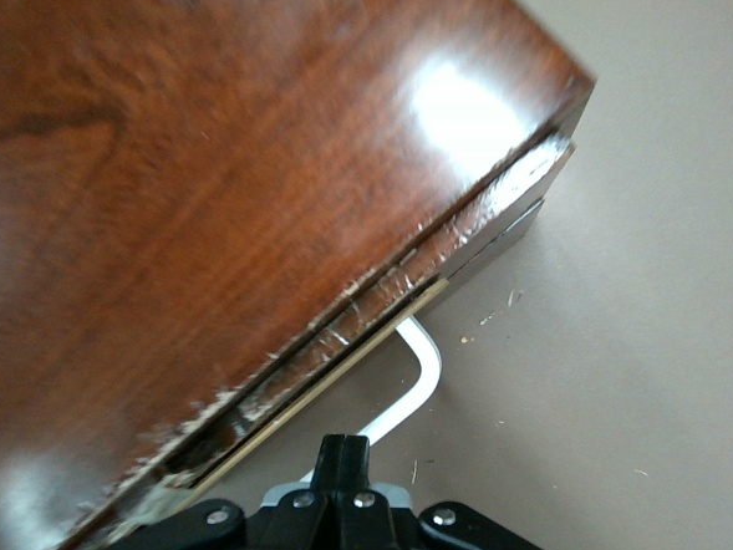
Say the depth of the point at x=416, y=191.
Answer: 139 mm
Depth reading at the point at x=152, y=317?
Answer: 160 mm
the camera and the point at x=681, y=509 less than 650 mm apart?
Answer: Yes
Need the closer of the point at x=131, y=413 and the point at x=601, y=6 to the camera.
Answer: The point at x=131, y=413
